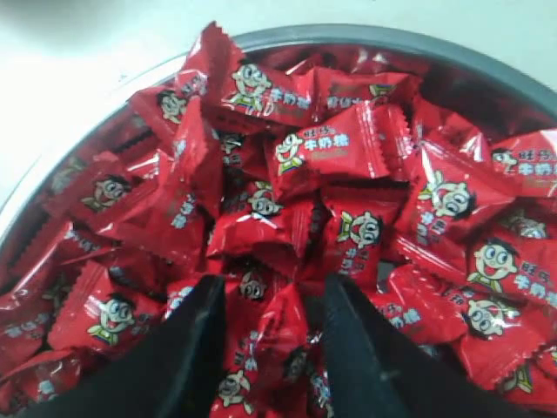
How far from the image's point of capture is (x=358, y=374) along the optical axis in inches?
3.20

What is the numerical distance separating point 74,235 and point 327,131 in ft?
0.32

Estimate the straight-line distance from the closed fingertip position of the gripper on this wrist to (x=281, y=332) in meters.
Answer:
0.02

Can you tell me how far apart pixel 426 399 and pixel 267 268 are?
103 millimetres

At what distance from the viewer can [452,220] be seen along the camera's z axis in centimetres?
13.3

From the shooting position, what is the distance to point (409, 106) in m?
0.16

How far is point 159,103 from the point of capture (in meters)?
0.15

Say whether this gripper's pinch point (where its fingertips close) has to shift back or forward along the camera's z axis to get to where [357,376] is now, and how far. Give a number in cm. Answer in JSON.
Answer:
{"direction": "back", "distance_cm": 3.8}

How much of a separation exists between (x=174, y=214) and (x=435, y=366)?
0.10 meters

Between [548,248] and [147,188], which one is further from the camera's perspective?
[147,188]

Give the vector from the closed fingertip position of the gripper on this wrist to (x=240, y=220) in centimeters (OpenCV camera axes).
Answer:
(-1.2, -2.2, 2.3)

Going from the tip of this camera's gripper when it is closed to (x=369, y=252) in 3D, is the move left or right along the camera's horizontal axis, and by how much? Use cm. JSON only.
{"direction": "right", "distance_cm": 3.3}

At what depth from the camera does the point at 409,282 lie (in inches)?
5.52

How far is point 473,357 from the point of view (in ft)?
0.44

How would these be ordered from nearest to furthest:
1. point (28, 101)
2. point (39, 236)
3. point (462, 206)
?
point (462, 206) < point (39, 236) < point (28, 101)

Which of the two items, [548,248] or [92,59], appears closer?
[548,248]

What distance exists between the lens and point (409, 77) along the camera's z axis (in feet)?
0.51

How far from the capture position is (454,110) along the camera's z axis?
15.8 cm

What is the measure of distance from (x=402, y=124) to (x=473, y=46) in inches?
2.52

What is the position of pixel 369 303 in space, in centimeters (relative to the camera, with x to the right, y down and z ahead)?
(2.1, 2.6, 9.9)

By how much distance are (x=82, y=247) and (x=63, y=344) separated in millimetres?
32

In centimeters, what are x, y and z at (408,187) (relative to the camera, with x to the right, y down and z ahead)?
(4.5, -0.1, 14.6)

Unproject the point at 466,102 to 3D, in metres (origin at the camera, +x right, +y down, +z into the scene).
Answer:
(0.067, -0.031, 0.154)

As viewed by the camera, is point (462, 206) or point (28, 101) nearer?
point (462, 206)

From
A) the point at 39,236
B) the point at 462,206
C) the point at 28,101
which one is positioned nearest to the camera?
the point at 462,206

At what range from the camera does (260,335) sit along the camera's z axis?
0.14 metres
